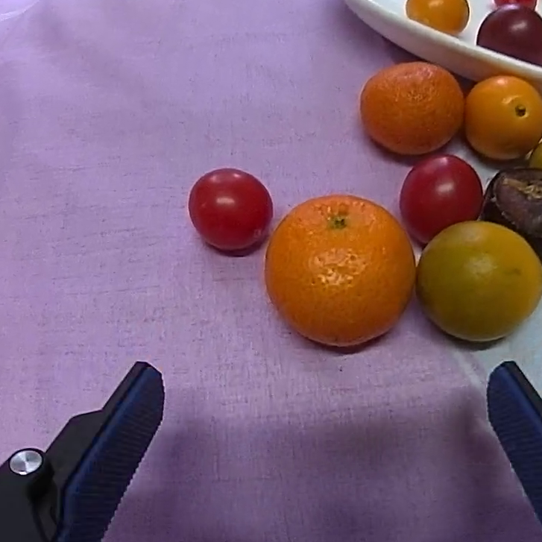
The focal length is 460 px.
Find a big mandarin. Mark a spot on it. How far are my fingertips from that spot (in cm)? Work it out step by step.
Where the fingertips would meet: pixel (323, 367), depth ≈ 13.1 cm
Big mandarin: pixel (341, 270), depth ≈ 12.2 cm
Ahead = object depth − fingertip depth = 12.2 − 13.1 = -0.9 cm
Right of the fingertips ≈ 0.5 cm
Down from the fingertips ≈ -2.9 cm
Total distance = √(ahead² + right² + down²) = √((-0.9)² + 0.5² + (-2.9)²) = 3.1 cm
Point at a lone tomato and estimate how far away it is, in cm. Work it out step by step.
Pixel: (231, 210)
Edges: (219, 251), (240, 170)
Apparent span = √((240 − 219)² + (251 − 170)²) = 84 px
Real span ≈ 2.9 cm
Depth = focal length × real span ÷ apparent span = 460 × 2.9 ÷ 84 = 15.9 cm
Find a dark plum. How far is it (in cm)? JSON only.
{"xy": [516, 35], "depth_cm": 19.0}
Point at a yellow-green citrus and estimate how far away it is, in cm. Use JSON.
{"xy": [481, 281], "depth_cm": 12.4}
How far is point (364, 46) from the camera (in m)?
0.244
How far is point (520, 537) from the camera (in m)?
0.107
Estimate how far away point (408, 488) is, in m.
0.118
